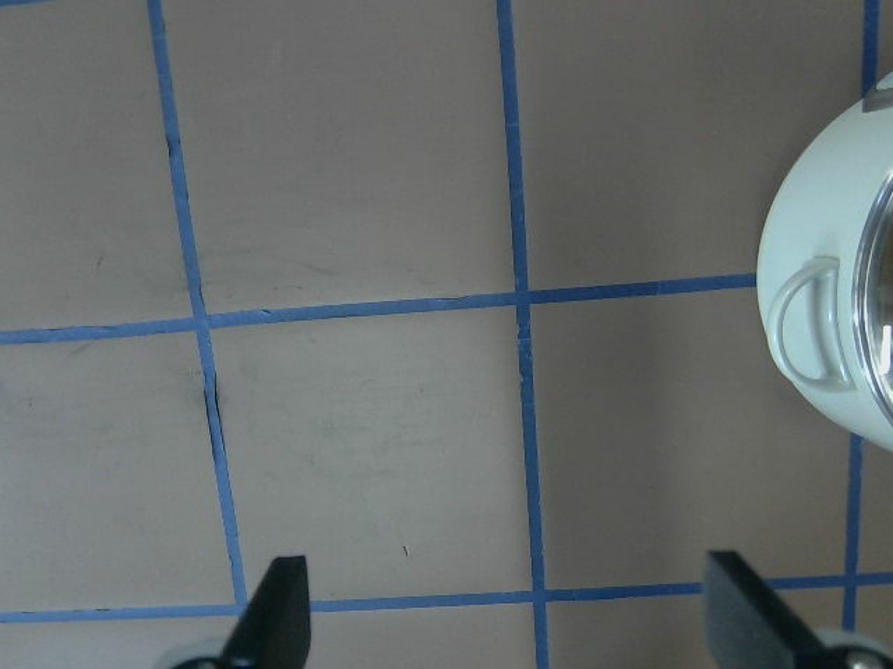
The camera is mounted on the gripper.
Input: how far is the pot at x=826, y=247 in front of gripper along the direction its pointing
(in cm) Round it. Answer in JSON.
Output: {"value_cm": 20}
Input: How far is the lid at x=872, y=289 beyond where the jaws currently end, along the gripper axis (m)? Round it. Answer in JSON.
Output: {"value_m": 0.17}
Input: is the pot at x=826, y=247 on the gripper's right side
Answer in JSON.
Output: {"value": true}
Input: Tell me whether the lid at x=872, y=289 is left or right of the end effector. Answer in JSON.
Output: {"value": "right"}
